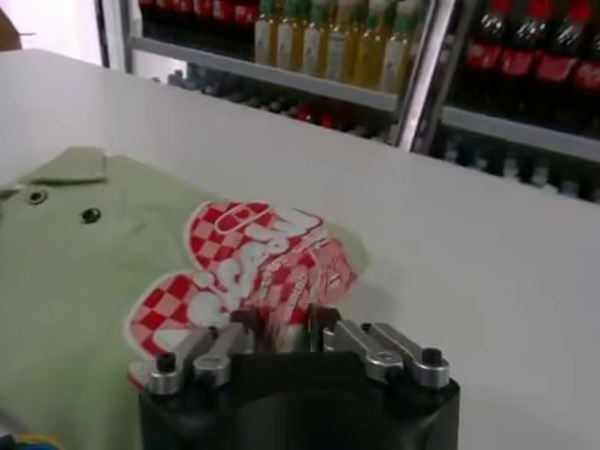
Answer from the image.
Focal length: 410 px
Prompt: How far from the camera would you say the shirt at pixel (39, 281) is?
1. 29.8 inches 2. 9.4 inches 3. 5.3 inches 4. 16.8 inches
Response: 2.

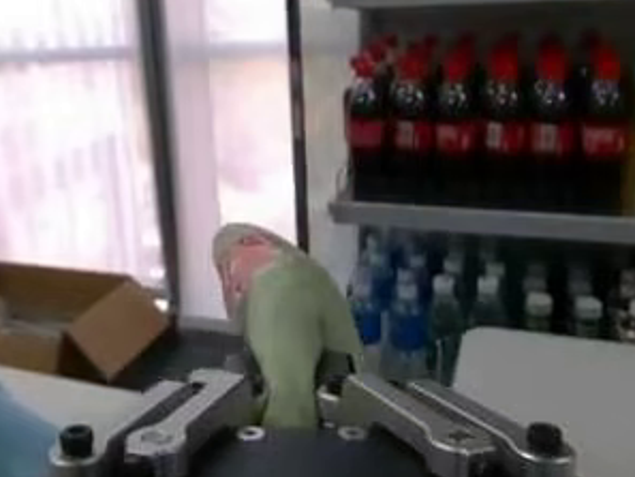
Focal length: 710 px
Prompt: How far from the camera would you say point (471, 13) is?
1. 53.2 inches 2. 114.5 inches 3. 24.7 inches
Response: 1.

